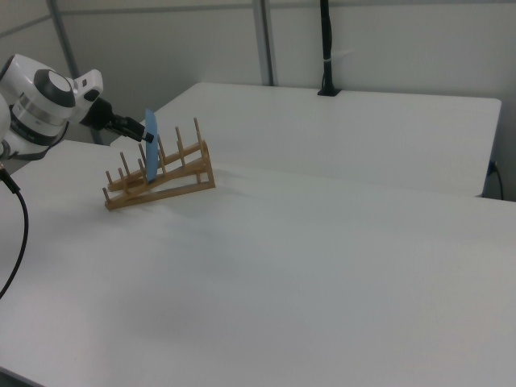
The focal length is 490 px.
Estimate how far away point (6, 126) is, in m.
0.794
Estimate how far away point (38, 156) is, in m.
1.014
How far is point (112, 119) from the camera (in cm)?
114.1
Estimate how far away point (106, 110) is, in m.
1.129
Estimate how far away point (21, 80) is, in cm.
97.0
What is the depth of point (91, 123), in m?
1.124
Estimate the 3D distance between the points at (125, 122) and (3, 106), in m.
0.379
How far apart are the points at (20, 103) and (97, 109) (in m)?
0.182
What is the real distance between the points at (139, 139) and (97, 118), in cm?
16.1
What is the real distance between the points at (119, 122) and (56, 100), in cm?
20.1
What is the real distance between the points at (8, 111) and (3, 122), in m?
0.022
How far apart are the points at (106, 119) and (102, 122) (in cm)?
1.1
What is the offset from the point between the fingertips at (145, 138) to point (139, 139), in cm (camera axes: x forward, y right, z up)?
1.5, -2.0, 0.0
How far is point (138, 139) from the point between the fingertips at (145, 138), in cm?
2.5
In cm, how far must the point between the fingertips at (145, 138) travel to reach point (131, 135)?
3.7
